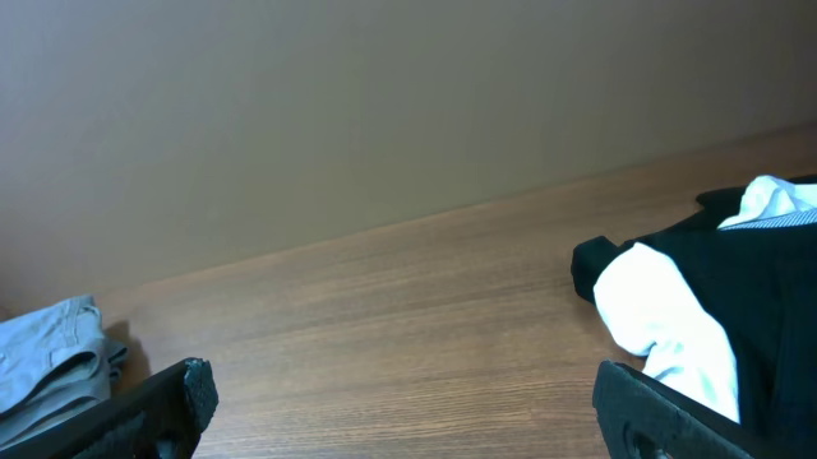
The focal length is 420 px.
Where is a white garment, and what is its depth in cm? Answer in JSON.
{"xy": [661, 327], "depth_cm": 28.3}
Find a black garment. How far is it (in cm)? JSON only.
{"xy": [747, 268], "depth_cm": 32.0}
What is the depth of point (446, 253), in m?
0.524
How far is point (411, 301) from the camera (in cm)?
45.4
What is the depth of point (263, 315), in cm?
52.8
